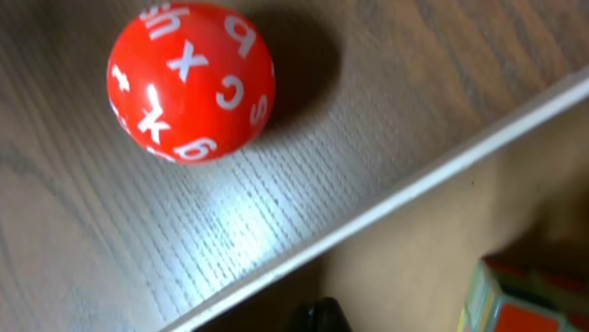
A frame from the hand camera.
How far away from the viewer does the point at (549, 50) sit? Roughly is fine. 15 cm.
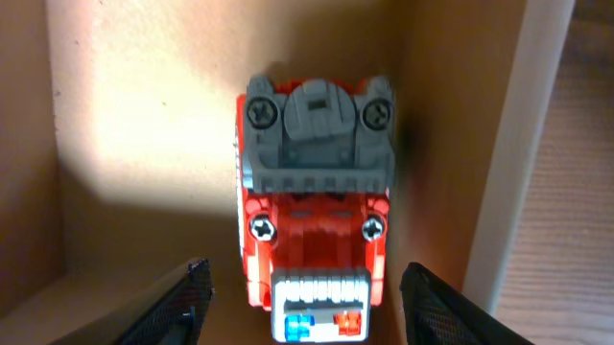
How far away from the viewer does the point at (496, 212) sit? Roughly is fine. 8 cm.
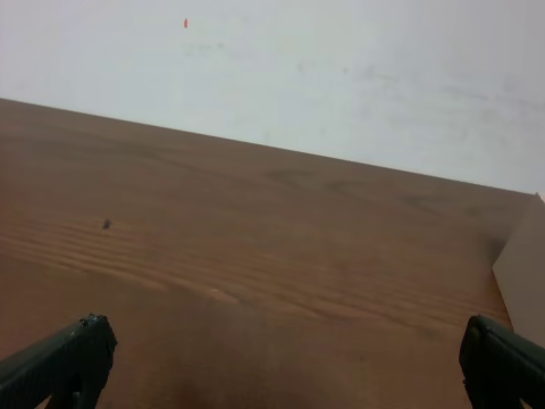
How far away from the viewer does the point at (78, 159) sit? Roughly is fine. 50 cm.
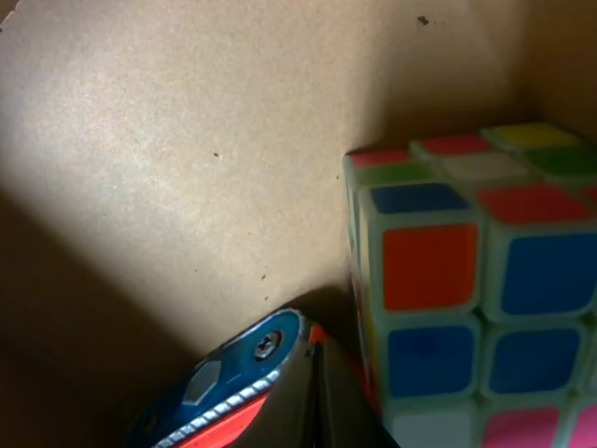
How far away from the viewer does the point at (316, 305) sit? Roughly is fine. 14 cm.
